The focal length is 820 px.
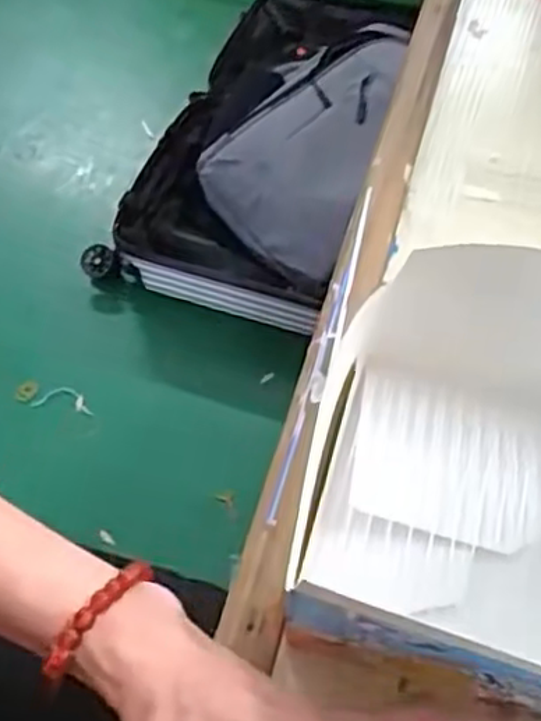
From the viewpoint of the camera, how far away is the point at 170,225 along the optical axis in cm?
129.8

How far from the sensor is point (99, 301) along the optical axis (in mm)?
1285

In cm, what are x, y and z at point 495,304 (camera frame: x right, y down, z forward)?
(10.5, -2.6, 37.9)

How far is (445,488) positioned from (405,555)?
0.125 feet

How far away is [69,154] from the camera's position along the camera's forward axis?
147.6 centimetres

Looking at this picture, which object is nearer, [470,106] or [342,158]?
[470,106]

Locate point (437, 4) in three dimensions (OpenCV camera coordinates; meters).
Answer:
(0.129, -0.275, 0.612)

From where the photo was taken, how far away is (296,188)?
1208mm

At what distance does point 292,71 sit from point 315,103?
11.9cm

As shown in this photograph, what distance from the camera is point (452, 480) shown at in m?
0.40

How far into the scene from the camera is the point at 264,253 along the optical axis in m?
1.24

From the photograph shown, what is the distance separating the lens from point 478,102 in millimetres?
564

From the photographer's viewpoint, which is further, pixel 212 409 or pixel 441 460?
pixel 212 409

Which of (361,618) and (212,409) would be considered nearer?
(361,618)

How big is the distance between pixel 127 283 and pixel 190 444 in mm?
271

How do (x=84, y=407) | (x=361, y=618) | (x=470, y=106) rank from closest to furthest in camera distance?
(x=361, y=618), (x=470, y=106), (x=84, y=407)

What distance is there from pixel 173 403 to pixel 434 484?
83.4 cm

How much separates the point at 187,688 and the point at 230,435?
0.85 m

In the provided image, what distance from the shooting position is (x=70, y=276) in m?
1.35

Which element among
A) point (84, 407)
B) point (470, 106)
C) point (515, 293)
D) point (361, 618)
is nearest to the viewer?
point (361, 618)

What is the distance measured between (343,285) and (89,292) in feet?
2.97

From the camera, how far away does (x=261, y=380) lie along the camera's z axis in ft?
3.85

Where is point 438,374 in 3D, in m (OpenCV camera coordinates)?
(0.085, 0.007, 0.413)
